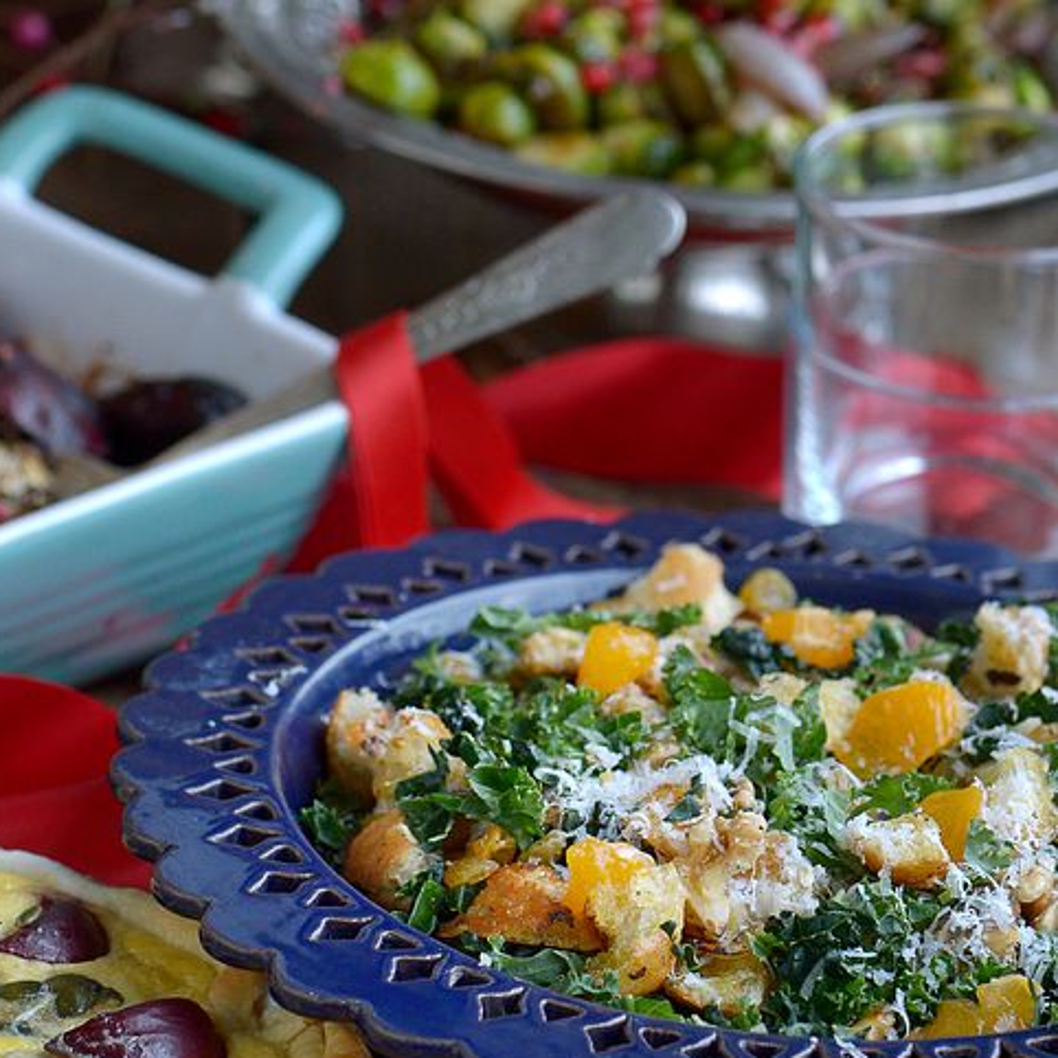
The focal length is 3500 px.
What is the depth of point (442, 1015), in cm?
68.6
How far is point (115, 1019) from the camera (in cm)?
70.5
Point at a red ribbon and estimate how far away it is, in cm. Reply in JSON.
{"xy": [369, 501], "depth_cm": 94.1}
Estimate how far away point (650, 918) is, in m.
0.710
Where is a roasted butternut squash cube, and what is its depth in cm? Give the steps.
Location: (615, 657)
Edges: (578, 681), (653, 635)
Apparent size = √((653 - 578)² + (681 - 635)²) = 88 px
Physical size ≈ 2.0 cm
Distance from the camera = focal length · physical size / apparent size = 3500 · 2.0 / 88 = 79.5 cm
